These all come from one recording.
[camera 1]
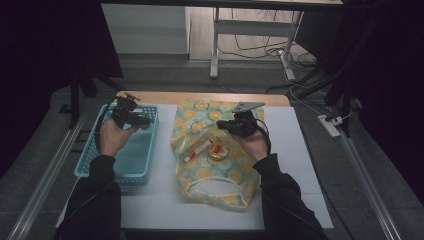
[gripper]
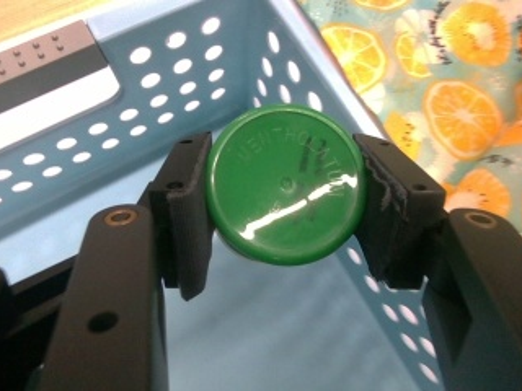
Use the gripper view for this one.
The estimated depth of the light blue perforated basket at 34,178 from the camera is 162mm.
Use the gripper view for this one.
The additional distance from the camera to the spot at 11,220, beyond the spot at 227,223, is 98mm.
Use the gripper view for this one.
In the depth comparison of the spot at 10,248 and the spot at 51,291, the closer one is the spot at 51,291.
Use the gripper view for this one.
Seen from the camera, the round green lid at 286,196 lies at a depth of 79mm.
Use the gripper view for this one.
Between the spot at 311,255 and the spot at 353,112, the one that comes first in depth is the spot at 311,255.
